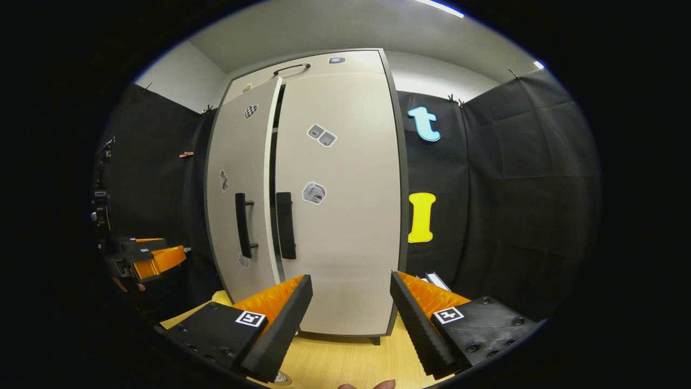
estimated depth of the spot at pixel [252, 96] - 28.5 cm
shallower of the spot at pixel [471, 260] and the spot at pixel [329, 107] - The spot at pixel [329, 107]
camera range to the spot at pixel [316, 325] - 33.8 cm
the spot at pixel [394, 240] depth - 32.3 cm
the spot at pixel [313, 84] depth estimate - 31.3 cm
